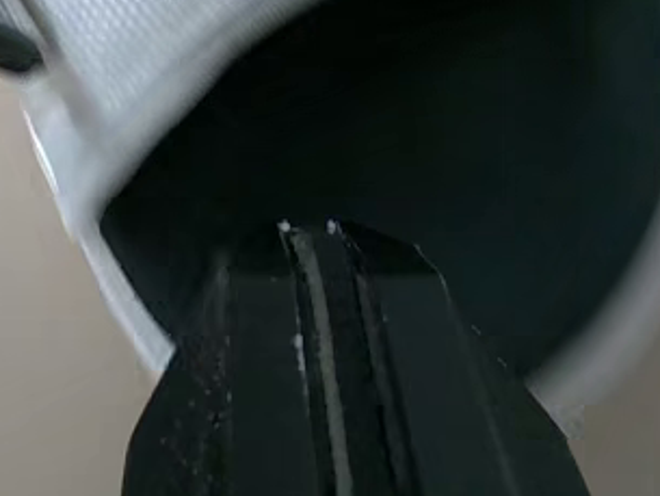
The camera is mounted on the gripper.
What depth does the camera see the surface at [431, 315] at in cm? 7.1
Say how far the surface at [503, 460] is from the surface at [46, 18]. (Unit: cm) 6.5
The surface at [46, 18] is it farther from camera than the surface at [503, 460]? yes
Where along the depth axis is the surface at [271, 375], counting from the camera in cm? 6.5
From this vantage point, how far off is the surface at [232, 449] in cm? 6.0
